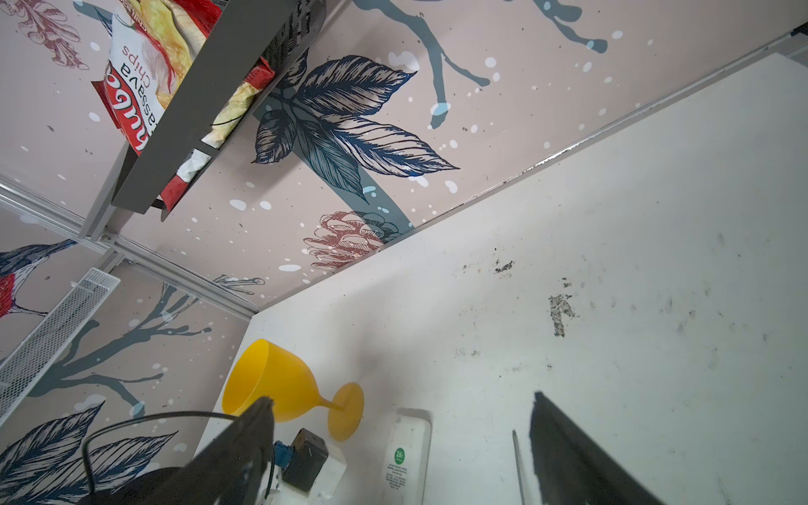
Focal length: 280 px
distance, fingertips to the yellow goblet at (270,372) - 28 centimetres.
